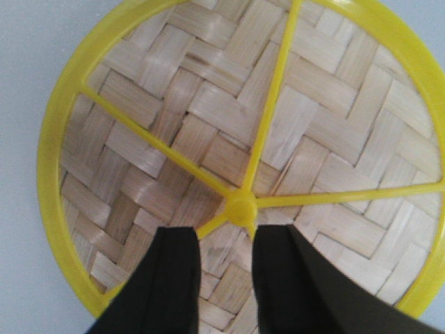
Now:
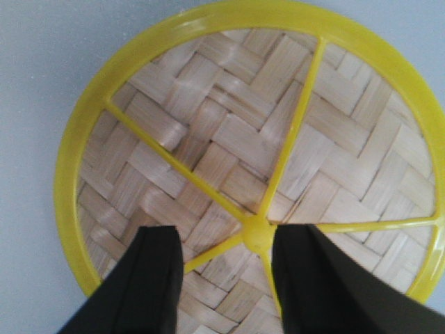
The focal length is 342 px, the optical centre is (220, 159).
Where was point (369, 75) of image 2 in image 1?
[352, 30]
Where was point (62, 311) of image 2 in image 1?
[58, 313]
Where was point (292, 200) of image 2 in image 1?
[278, 170]
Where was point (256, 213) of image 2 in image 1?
[240, 187]
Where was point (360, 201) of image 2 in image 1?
[354, 167]
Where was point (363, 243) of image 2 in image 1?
[363, 215]
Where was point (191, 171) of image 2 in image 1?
[169, 147]
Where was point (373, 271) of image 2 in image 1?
[376, 248]
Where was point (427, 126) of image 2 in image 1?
[423, 81]
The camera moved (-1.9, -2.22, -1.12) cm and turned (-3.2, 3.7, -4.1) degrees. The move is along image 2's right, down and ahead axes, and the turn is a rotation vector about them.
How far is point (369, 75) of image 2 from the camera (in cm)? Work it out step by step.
Same point in image 1: (352, 30)
Lens distortion: small
Without the rotation = (352, 30) rotated by (3.2, -3.7, 4.1) degrees = (339, 20)
Shift in y = 20 − 75 = -55 px
Pixels from centre = 20 − 159 = -139 px
Depth = (focal length × move down − pixels from centre × move ahead) ÷ shift = (342 × (-2.22) − (-139) × (-1.12)) ÷ (-55) = (-759.24 − 155.68) ÷ (-55) = -914.92 ÷ (-55) = 16.6 cm
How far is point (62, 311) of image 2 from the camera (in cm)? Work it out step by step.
Same point in image 1: (58, 313)
Lens distortion: small
Without the rotation = (58, 313) rotated by (3.2, -3.7, 4.1) degrees = (24, 283)
Shift in x = 24 − 62 = -38 px
Pixels from centre = 24 − 220 = -196 px
Depth = (focal length × move right − pixels from centre × move ahead) ÷ shift = (342 × (-1.9) − (-196) × (-1.12)) ÷ (-38) = (-649.8 − 219.52) ÷ (-38) = -869.32 ÷ (-38) = 22.9 cm
